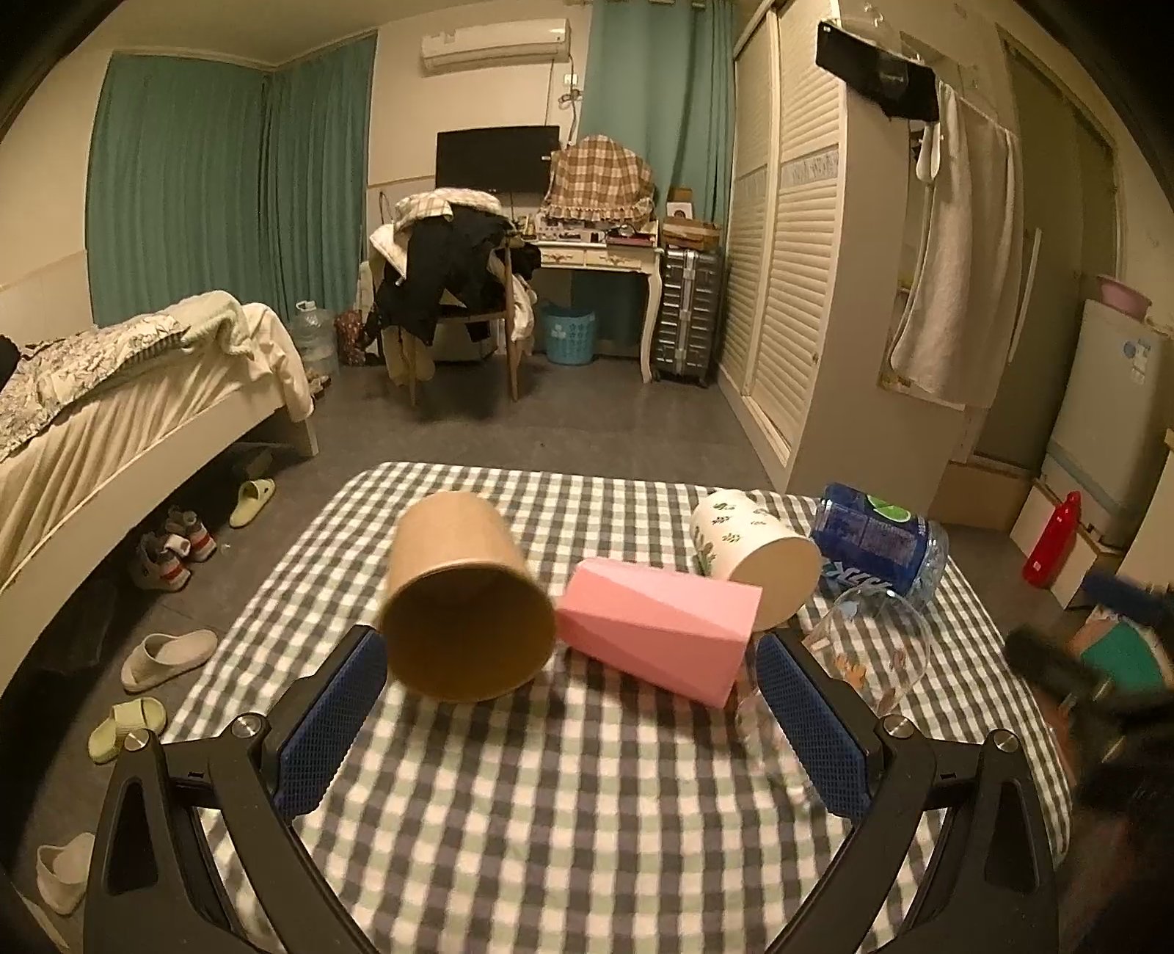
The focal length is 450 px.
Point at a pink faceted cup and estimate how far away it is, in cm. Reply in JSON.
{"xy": [657, 628], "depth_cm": 20.1}
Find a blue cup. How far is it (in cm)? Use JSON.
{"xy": [877, 544], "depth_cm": 26.0}
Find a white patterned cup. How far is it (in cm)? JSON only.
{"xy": [756, 551], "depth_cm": 23.2}
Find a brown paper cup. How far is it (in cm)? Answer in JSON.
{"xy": [463, 606], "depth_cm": 26.5}
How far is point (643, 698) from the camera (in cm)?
22.2
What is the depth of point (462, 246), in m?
1.298
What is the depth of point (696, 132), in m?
1.827
